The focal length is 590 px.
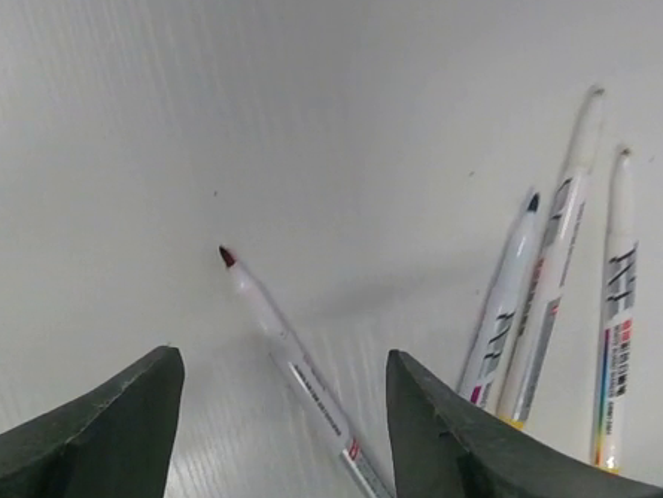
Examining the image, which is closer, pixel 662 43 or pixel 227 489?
pixel 227 489

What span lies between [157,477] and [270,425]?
0.080 meters

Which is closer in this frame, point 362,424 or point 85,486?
point 85,486

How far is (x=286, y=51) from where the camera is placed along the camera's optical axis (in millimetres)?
188

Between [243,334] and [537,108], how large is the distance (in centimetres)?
12.9

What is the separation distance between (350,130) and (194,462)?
124mm

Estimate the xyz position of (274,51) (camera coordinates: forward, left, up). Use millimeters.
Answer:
(187, 18, 62)

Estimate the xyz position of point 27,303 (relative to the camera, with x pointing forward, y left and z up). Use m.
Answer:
(0.175, 0.094, -0.017)

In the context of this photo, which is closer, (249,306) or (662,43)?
(249,306)

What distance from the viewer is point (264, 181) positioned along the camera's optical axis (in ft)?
0.623

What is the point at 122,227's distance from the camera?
18.0 centimetres

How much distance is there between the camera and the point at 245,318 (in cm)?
19.3

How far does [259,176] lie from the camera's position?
189 millimetres

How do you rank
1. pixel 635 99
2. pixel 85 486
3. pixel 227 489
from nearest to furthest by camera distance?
pixel 85 486 < pixel 227 489 < pixel 635 99

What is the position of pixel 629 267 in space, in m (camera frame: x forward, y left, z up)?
(0.221, -0.111, -0.007)

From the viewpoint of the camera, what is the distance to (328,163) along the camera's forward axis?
0.195 metres

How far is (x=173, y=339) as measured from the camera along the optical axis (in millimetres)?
187

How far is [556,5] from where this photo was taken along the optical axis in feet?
0.687

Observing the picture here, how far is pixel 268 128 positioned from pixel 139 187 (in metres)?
0.045

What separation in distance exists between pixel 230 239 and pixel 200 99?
0.044 metres

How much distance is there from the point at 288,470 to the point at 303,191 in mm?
98

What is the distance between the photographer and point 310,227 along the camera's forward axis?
19.5cm

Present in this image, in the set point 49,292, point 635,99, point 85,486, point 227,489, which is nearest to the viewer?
point 85,486
